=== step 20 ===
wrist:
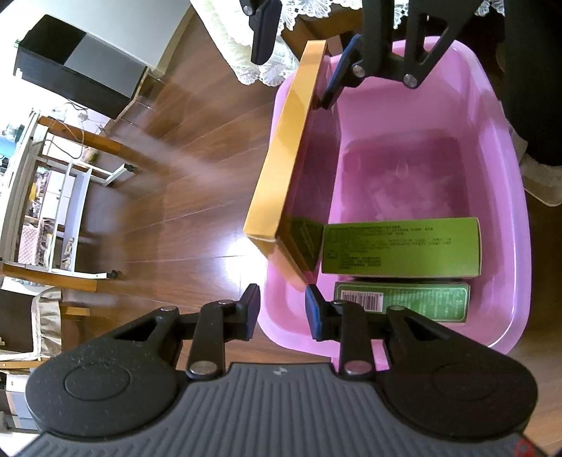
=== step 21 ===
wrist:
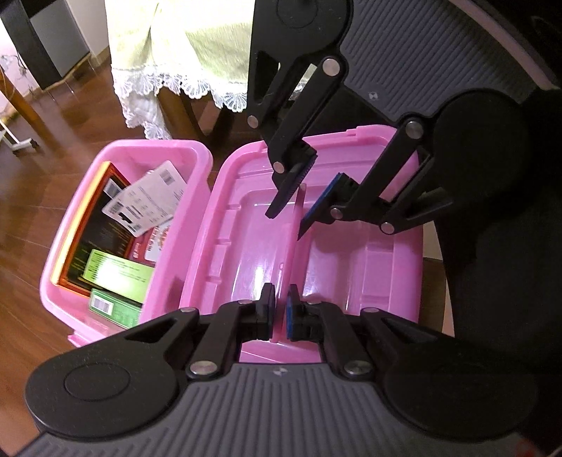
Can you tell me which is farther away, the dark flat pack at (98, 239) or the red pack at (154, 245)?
The red pack
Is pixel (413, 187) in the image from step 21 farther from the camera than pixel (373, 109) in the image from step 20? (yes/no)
No
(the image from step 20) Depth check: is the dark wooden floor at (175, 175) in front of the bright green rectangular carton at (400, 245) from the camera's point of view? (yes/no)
No
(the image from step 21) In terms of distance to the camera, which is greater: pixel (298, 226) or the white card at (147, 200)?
The white card at (147, 200)
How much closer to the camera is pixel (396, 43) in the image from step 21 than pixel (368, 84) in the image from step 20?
0.139 m
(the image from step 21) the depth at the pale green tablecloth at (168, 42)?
0.304 m
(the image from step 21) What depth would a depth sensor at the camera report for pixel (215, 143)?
0.669 m
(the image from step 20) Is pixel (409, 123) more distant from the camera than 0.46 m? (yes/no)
No
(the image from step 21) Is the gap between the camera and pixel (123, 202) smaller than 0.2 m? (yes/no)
No
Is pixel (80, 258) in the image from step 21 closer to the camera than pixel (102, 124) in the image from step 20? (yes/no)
Yes
